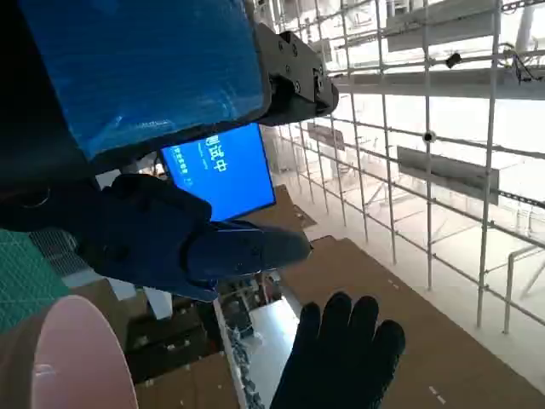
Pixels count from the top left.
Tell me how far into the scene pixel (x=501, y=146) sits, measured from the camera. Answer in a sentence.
Looking through the camera, pixel (x=501, y=146) is about 2.83 meters away.
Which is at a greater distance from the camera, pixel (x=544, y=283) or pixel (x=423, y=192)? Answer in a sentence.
Of pixel (x=544, y=283) and pixel (x=423, y=192), the one with the larger depth is pixel (x=423, y=192).
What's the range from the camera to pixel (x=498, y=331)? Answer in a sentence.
The distance from the camera to pixel (x=498, y=331) is 2.90 meters.
